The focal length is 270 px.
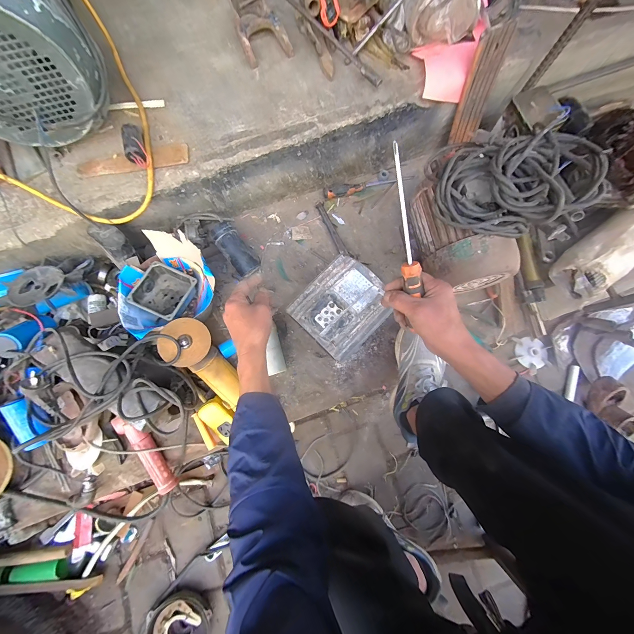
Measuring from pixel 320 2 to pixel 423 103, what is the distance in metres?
0.287

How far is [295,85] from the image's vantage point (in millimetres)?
567

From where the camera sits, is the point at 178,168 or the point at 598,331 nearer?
the point at 178,168

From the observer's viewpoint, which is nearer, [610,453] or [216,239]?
[610,453]

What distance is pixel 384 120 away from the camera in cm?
58.3

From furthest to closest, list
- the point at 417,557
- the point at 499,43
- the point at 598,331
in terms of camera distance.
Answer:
the point at 598,331
the point at 417,557
the point at 499,43

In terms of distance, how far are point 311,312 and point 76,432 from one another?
1.793 feet

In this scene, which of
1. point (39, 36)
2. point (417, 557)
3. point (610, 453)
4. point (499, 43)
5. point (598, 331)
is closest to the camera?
point (610, 453)

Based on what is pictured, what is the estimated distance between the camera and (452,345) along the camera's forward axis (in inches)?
13.67

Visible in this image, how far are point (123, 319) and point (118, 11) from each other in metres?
0.715

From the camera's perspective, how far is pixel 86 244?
23.53 inches

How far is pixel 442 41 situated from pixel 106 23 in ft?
2.457

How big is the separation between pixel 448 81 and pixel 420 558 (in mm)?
1052

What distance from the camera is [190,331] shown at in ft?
1.811

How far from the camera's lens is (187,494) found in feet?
2.414

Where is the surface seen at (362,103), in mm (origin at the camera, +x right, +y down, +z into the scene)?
(95, -445, 560)

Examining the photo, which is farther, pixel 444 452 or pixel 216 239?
pixel 216 239

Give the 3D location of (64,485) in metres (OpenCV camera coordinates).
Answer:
(-0.565, 0.376, 0.598)

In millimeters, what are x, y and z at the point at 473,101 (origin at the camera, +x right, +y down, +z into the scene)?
(351, -484, 602)

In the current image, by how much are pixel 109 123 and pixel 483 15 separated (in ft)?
2.620

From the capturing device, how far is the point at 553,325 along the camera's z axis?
83.9cm

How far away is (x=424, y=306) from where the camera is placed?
1.174 feet

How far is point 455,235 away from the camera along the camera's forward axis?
518 millimetres
